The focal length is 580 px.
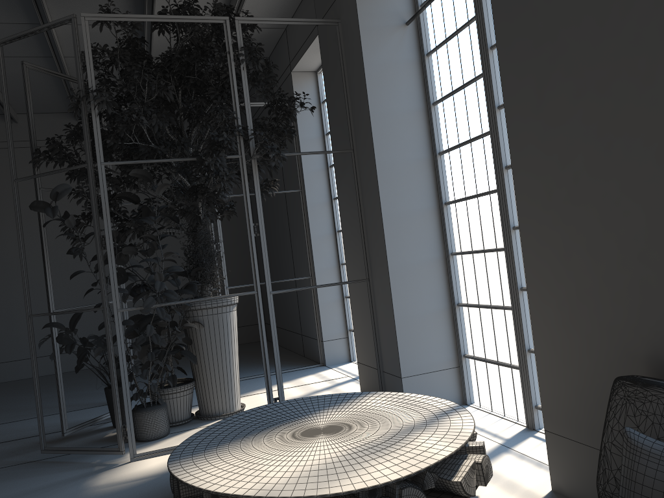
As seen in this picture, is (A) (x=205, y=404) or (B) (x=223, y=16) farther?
(A) (x=205, y=404)

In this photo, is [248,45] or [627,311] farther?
[248,45]

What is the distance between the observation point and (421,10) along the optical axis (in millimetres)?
4565

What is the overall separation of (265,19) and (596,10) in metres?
3.09

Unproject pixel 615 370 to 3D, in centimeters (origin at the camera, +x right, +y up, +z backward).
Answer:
(123, -53, -250)

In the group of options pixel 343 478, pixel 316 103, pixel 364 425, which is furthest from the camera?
pixel 316 103

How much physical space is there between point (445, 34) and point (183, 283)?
7033mm

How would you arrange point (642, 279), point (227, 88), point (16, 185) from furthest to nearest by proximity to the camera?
point (227, 88) > point (16, 185) > point (642, 279)

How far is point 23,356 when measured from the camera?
9.31 meters

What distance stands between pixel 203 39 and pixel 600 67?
171 inches

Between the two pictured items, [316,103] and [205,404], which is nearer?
[205,404]

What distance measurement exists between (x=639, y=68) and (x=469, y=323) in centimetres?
274

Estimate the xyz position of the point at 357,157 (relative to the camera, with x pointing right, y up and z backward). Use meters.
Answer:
(0.22, 0.79, -5.01)

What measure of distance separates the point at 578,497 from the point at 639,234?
136cm

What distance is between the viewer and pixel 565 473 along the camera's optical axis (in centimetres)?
288

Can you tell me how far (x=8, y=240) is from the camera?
933 centimetres

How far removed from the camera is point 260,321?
4.68 meters

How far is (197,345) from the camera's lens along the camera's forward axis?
5269 mm

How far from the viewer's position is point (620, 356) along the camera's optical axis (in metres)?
2.46

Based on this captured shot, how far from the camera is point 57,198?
4.20m

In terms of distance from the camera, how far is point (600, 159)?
2451mm

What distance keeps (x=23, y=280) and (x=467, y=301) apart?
3.58 m

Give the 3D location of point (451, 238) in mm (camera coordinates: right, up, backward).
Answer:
(991, 83, -4764)
